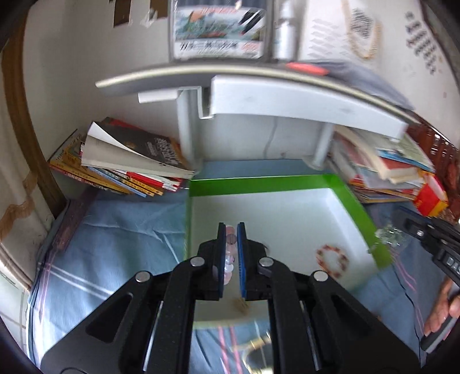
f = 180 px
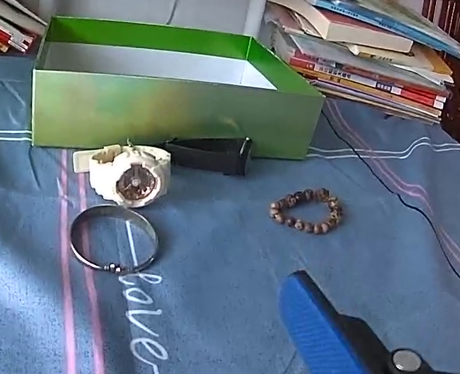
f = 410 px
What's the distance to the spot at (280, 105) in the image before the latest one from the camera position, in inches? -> As far as I can tell, the spot at (280, 105) in the image before the latest one is 4.8 inches from the camera.
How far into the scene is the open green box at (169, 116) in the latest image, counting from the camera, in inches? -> The estimated depth of the open green box at (169, 116) in the latest image from the camera is 13.7 inches.
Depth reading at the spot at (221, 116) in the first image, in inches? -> The range from the camera to the spot at (221, 116) in the first image is 15.8 inches.
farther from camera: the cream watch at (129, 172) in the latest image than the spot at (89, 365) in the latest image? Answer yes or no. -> yes
